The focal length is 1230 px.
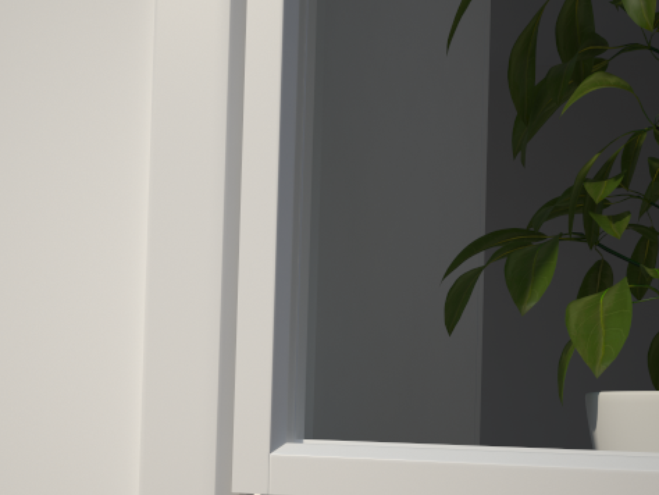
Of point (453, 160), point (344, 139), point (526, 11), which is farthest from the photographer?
point (526, 11)

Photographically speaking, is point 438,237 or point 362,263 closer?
point 362,263

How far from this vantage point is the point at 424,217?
1.09m

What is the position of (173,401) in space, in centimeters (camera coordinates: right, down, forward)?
(-7, 7, 57)

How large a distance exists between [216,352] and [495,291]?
5.21 m

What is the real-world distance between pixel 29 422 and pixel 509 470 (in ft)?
0.80

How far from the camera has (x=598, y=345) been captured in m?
0.55

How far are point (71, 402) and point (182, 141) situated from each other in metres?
0.14

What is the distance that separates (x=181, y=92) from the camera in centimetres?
59

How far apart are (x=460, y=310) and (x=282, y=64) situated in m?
0.18

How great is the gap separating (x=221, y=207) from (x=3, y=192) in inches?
5.2

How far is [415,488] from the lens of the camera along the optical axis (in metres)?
0.52

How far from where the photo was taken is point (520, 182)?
5.73 meters

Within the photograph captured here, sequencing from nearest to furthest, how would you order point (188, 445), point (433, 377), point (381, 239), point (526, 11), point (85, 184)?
point (188, 445), point (85, 184), point (381, 239), point (433, 377), point (526, 11)

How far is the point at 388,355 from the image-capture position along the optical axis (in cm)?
99

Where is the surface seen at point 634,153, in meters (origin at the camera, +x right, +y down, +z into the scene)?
(0.17, -0.05, 0.71)

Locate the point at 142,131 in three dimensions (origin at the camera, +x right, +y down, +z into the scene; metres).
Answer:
(-0.09, -0.06, 0.60)

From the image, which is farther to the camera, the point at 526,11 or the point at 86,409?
the point at 526,11

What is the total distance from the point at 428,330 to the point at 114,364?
538 millimetres

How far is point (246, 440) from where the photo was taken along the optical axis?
0.55 meters

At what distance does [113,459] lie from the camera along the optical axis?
58 cm

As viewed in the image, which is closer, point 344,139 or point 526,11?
point 344,139

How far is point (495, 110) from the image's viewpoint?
583 centimetres
